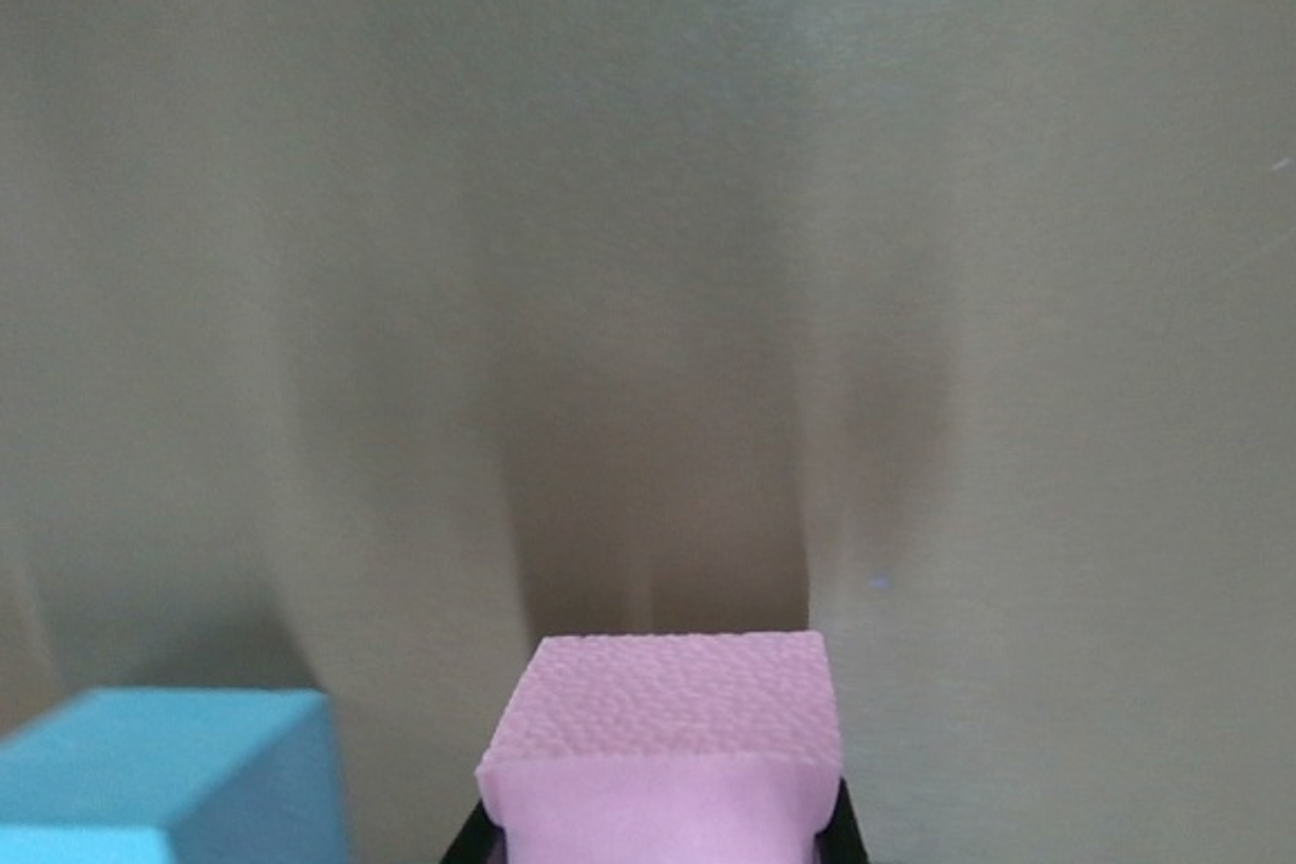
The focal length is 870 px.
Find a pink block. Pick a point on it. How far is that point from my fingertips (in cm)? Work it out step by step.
Where the fingertips would meet: at (667, 852), depth ≈ 16.4 cm
Pink block: at (658, 773), depth ≈ 13.6 cm
Ahead = object depth − fingertip depth = 13.6 − 16.4 = -2.8 cm
Right of the fingertips ≈ 0.0 cm
Down from the fingertips ≈ -2.3 cm
Distance = √(ahead² + right² + down²) = √((-2.8)² + 0.0² + (-2.3)²) = 3.6 cm
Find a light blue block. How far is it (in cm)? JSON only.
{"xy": [150, 804], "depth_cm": 16.1}
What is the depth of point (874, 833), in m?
0.213
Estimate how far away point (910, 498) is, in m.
0.194
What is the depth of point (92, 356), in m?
0.195
